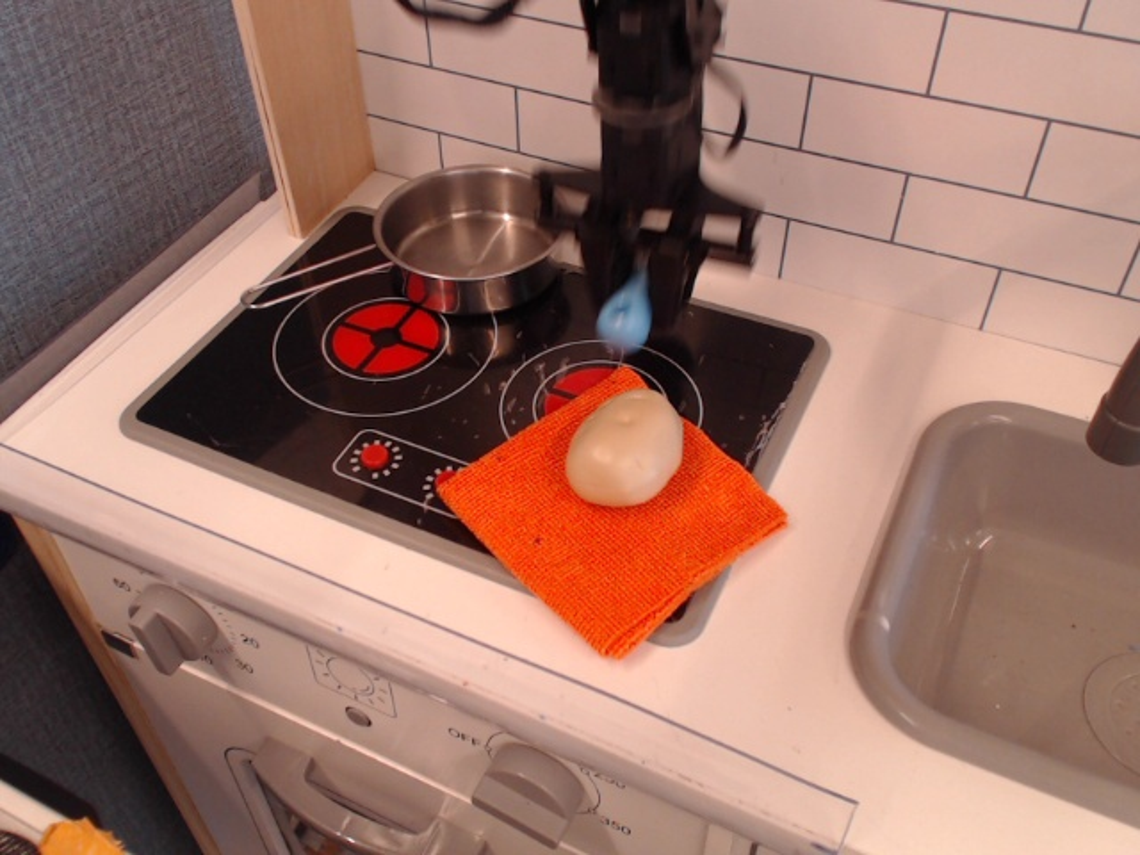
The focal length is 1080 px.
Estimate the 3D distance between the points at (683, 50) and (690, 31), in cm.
1.6
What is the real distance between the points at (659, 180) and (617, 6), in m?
0.070
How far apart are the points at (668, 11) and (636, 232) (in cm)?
9.9
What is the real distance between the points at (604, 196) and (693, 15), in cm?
8.8
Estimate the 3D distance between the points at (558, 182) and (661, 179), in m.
0.051
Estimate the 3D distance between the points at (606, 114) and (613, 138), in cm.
1.6
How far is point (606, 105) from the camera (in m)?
0.422
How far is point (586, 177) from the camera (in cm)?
46.9
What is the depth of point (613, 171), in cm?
44.7
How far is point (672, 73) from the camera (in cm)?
41.3
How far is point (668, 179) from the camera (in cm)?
44.3
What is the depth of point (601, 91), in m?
0.426
